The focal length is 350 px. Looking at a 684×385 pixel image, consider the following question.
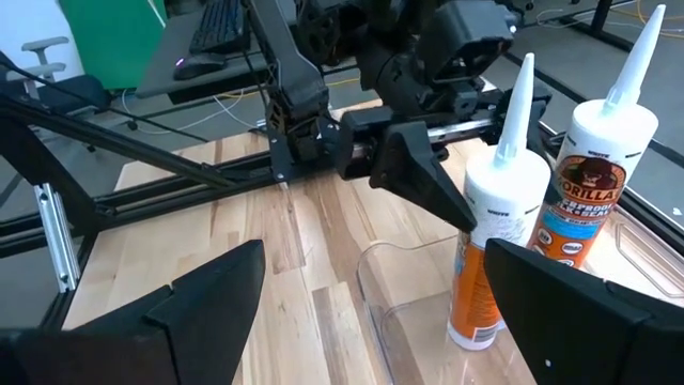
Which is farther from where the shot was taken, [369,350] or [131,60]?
[131,60]

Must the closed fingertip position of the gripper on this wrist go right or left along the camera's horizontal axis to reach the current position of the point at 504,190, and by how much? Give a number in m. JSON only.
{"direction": "right", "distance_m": 0.081}

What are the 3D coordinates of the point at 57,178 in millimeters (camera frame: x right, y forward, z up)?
(-412, 483, 20)

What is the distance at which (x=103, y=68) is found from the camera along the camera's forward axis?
9.122 ft

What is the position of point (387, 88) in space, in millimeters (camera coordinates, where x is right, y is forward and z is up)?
(32, 274, 83)

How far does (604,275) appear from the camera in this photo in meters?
0.379

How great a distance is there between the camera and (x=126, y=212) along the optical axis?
558 mm

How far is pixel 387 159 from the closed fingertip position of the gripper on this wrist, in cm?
12.5

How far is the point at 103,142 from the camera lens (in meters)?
0.463

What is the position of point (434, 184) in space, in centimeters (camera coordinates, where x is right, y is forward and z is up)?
(5.3, 21.0, 0.5)

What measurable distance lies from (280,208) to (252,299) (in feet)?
1.470

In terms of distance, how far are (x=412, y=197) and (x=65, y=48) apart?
3298mm

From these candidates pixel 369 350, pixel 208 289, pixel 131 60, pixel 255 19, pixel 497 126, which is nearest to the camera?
pixel 208 289

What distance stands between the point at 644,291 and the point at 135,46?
11.011ft

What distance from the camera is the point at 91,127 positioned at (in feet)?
1.496

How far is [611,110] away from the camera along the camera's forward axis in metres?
0.225

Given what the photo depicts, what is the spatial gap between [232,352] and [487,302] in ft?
0.799

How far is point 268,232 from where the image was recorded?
0.501 meters

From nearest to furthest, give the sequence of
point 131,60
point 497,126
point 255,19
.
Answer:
point 497,126
point 255,19
point 131,60

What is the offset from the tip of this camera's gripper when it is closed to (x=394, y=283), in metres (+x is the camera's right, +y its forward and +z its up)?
(0.046, 0.302, -0.092)

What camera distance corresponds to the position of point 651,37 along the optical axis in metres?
0.203

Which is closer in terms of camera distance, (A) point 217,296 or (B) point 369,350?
(A) point 217,296

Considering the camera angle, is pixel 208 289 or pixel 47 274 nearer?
pixel 208 289

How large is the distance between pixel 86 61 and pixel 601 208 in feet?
11.537

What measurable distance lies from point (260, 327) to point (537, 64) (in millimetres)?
2832

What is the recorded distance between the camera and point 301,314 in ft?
1.311

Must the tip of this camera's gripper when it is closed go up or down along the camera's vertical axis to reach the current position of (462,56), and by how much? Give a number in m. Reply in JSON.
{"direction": "up", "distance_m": 0.105}
